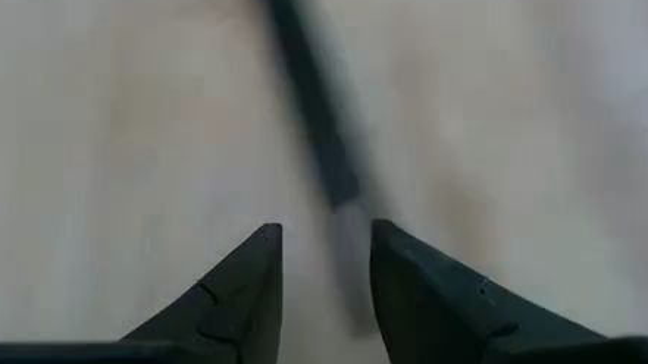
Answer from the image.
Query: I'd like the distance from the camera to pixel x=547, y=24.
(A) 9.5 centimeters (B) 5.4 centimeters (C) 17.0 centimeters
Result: (C)
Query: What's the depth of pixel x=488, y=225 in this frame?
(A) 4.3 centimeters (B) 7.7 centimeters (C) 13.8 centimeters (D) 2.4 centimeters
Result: (C)
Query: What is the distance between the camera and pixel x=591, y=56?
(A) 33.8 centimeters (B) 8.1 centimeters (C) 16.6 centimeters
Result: (C)
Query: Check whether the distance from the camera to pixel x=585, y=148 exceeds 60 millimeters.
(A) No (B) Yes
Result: (B)
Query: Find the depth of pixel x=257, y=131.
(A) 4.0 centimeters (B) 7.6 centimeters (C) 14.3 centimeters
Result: (C)
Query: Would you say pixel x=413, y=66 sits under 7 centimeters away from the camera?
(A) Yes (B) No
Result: (B)
